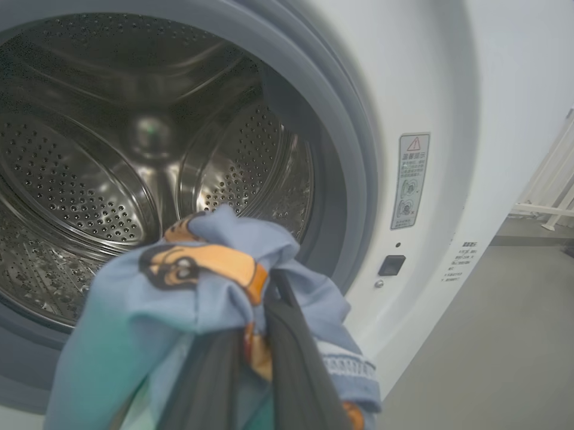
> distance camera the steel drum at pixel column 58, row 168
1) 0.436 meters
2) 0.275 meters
1
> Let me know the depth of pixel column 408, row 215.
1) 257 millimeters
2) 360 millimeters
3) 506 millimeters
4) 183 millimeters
1
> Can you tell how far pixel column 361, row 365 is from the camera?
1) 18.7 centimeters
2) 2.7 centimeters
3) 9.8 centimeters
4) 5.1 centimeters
3
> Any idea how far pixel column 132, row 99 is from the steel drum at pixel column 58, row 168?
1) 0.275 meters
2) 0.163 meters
2
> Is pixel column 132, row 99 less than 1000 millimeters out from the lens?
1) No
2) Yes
2
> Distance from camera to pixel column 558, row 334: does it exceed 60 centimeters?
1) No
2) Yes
2
